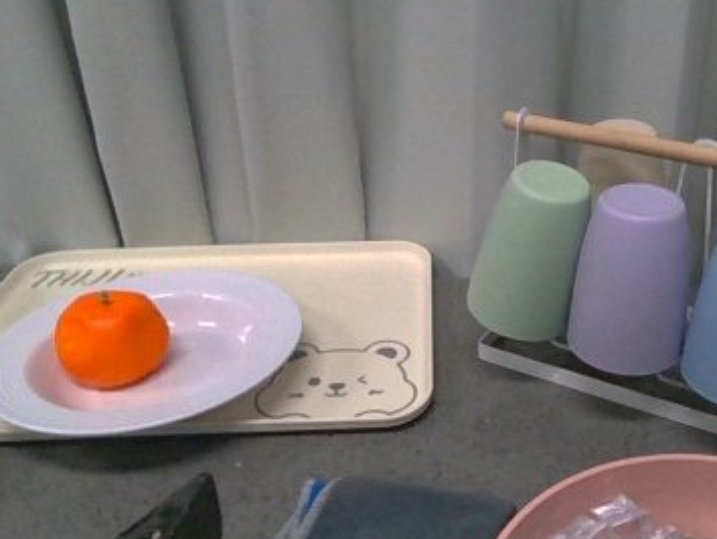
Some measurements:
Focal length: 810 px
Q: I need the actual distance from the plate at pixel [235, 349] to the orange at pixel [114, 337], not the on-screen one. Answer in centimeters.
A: about 10 centimeters
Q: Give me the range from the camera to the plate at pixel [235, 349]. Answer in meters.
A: about 0.64 meters
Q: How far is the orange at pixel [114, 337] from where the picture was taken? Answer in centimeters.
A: about 58 centimeters
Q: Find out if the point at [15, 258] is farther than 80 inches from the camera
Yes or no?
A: no
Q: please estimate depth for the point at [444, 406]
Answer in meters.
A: about 0.57 meters
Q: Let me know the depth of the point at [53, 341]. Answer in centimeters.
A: about 63 centimeters
